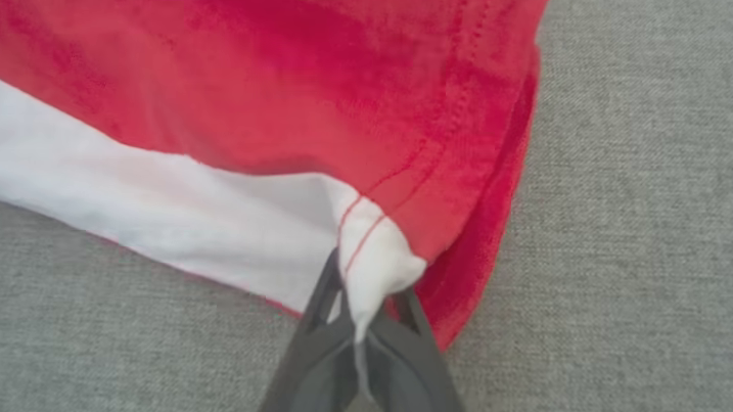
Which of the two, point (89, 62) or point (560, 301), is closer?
point (560, 301)

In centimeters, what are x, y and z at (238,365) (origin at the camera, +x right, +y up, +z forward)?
(-3.0, -3.8, 11.7)

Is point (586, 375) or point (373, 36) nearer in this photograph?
point (586, 375)

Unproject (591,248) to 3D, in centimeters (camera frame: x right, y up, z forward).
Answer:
(5.5, -1.0, 12.0)

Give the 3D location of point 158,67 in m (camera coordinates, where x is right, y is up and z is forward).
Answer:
(-0.057, 0.038, 0.142)

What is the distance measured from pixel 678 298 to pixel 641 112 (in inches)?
2.11

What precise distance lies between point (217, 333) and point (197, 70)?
7.3cm

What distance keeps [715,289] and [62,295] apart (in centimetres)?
16.2

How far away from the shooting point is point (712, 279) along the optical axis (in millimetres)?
113

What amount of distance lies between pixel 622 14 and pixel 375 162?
97 millimetres

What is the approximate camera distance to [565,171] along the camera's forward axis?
0.130 metres

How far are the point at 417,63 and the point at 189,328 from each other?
89 millimetres

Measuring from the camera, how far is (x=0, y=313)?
130 mm

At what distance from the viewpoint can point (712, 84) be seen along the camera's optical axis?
14.0cm

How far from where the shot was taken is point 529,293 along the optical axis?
11.6cm

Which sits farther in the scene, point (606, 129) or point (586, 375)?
point (606, 129)

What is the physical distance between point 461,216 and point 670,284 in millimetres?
52

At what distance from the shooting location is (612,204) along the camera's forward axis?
0.124 meters

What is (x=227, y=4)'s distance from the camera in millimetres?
145

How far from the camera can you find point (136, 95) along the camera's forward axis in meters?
0.144

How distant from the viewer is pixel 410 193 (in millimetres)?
120
